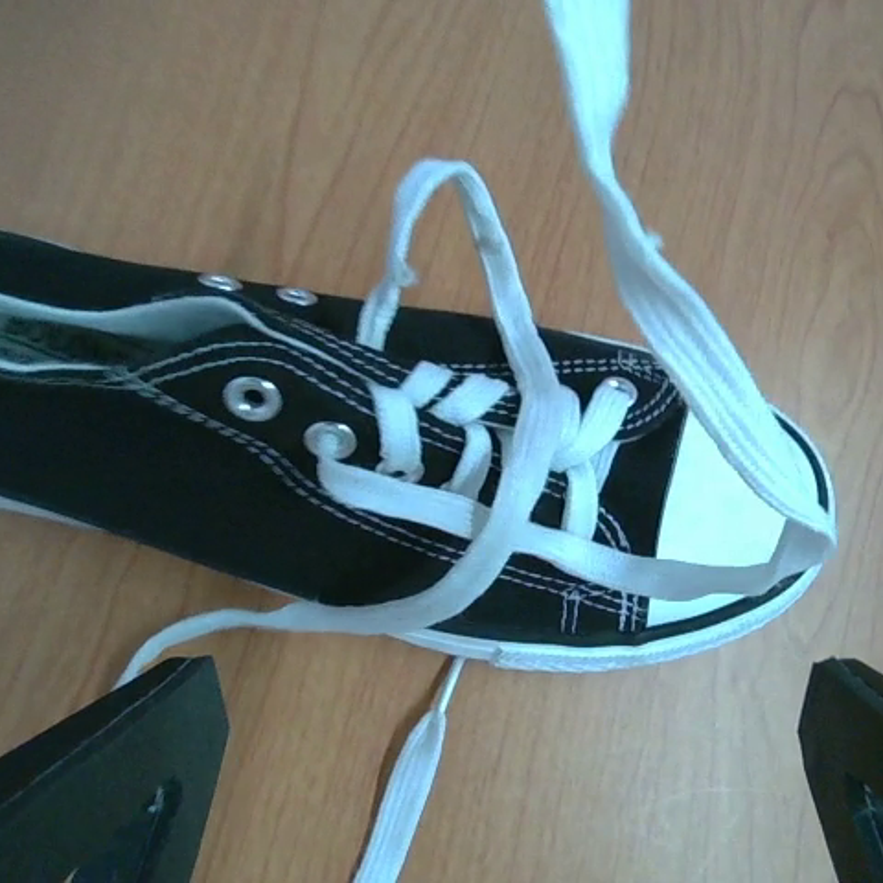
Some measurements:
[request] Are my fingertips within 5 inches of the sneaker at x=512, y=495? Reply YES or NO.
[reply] YES
